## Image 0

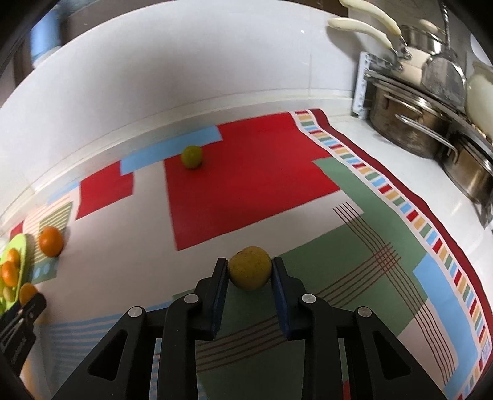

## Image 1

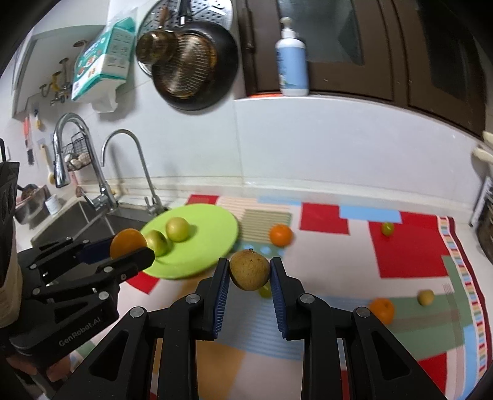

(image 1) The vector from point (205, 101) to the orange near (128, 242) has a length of 343 mm.
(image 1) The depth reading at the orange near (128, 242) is 134 mm.
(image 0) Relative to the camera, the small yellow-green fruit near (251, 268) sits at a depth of 103 mm.
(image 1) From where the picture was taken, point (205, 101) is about 352 mm away.
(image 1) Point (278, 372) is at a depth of 156 mm.
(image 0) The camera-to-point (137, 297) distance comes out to 121 mm.
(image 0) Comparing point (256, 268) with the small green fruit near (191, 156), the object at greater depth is the small green fruit near (191, 156).
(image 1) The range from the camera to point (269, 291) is 239 mm.
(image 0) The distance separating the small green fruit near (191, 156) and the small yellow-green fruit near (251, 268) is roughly 164 mm.
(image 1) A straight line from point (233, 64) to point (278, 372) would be 502 mm long.
